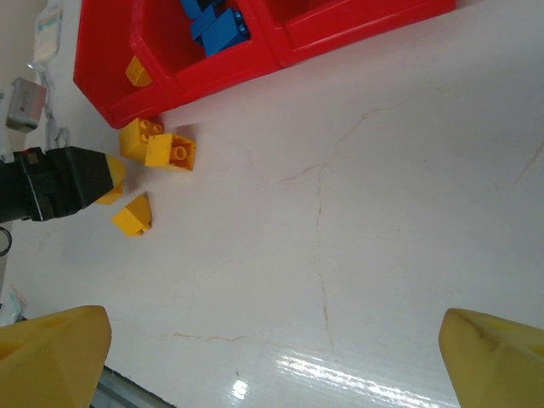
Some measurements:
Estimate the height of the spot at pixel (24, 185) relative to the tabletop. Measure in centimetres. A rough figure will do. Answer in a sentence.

Its height is 12 centimetres.

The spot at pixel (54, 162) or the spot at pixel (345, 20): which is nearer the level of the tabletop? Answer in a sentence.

The spot at pixel (345, 20) is lower.

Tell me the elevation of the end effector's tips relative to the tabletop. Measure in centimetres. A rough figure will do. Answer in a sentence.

The tips are 14 centimetres up.

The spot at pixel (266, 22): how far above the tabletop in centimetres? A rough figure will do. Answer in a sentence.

Its height is 5 centimetres.

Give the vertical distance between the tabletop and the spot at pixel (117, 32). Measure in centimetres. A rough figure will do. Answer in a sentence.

It's 4 centimetres up.

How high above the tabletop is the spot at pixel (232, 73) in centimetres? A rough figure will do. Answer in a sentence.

Its height is 3 centimetres.

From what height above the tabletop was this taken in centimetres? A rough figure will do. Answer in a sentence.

It's 22 centimetres up.

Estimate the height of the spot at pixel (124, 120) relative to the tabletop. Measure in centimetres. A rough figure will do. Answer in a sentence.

It's 3 centimetres up.

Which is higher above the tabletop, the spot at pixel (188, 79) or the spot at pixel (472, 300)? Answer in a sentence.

It's the spot at pixel (188, 79).

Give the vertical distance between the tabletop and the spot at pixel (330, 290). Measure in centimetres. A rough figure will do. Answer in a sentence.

Its height is 0 centimetres.

